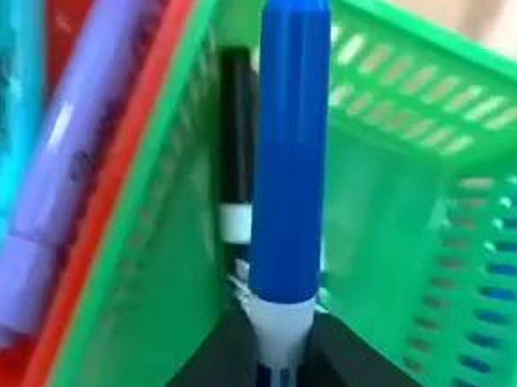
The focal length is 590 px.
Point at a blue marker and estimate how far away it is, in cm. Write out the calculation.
Location: (295, 17)
Endpoints: (250, 276), (317, 280)
Span in pixels = sqrt((317 - 250)^2 + (280 - 276)^2) = 67 px
True span ≈ 1.0 cm
Depth = focal length * true span / span in pixels = 590 * 1.0 / 67 = 8.8 cm
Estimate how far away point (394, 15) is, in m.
0.14
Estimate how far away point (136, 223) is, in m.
0.14
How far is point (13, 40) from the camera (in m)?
0.16
